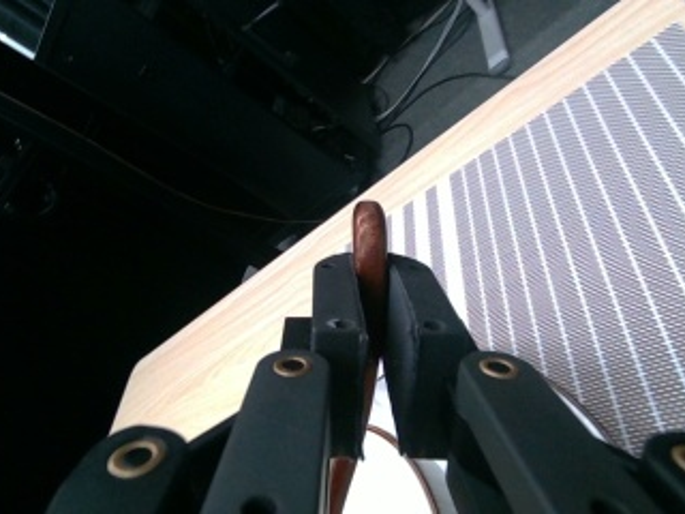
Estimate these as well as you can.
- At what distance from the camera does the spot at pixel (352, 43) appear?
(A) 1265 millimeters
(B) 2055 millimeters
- (B)
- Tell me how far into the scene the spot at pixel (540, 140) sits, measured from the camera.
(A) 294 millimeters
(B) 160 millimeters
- (A)
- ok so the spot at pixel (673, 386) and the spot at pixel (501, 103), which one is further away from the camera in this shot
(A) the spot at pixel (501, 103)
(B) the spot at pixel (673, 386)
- (A)
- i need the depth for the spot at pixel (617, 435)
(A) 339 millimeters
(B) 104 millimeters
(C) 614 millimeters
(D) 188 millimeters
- (D)
